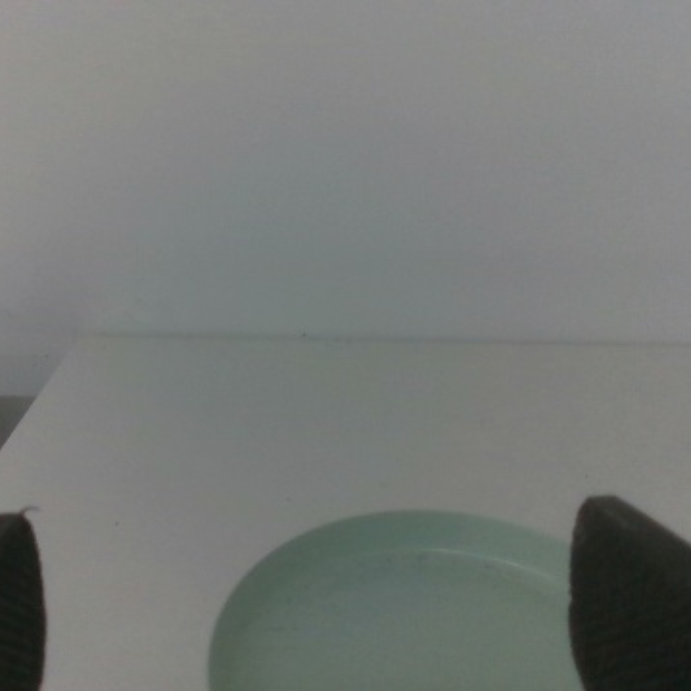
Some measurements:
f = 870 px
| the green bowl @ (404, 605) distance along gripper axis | 8.5 inches. |
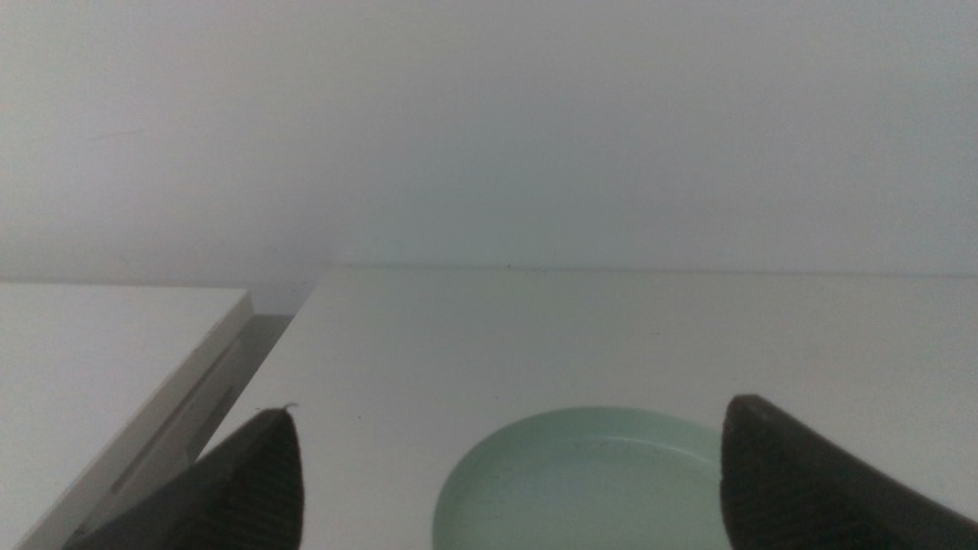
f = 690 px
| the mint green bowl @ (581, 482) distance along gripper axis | 8.5 inches. |
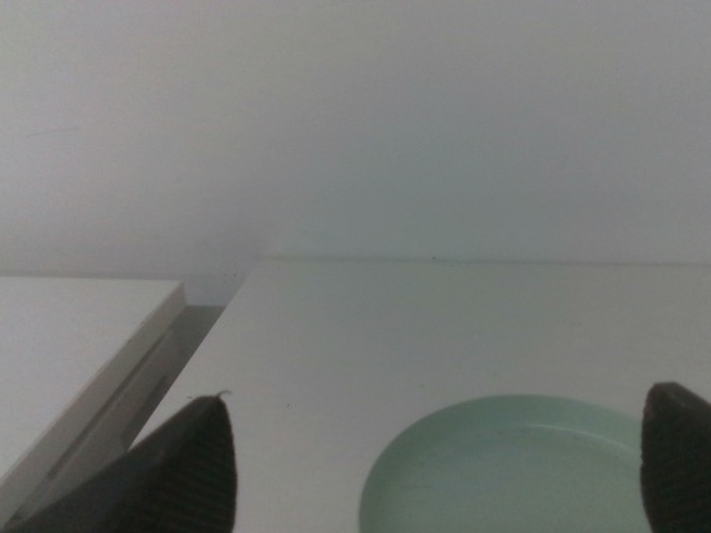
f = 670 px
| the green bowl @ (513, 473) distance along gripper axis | 8.3 inches. |
